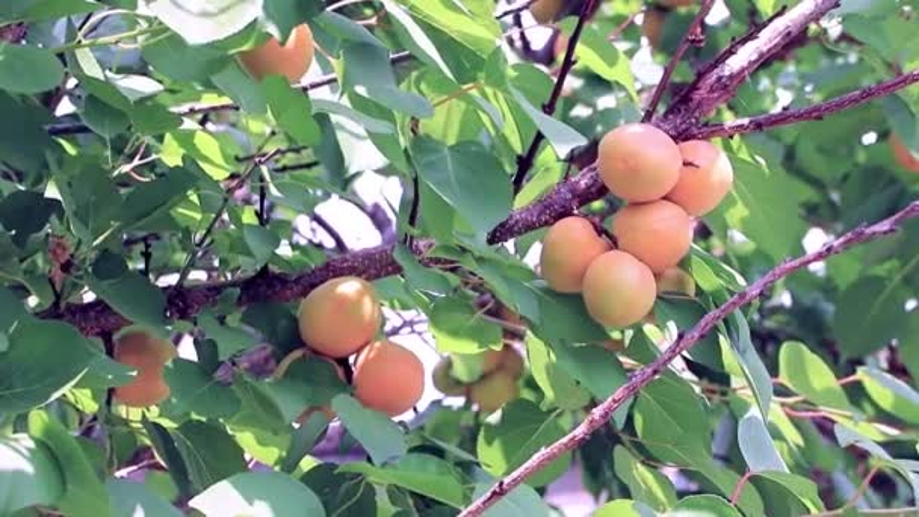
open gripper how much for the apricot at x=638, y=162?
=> 1.6 in
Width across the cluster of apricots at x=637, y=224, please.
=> 4.0 in
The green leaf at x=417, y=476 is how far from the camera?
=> 37.1 in
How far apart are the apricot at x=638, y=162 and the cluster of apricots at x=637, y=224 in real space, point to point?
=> 1.5 in
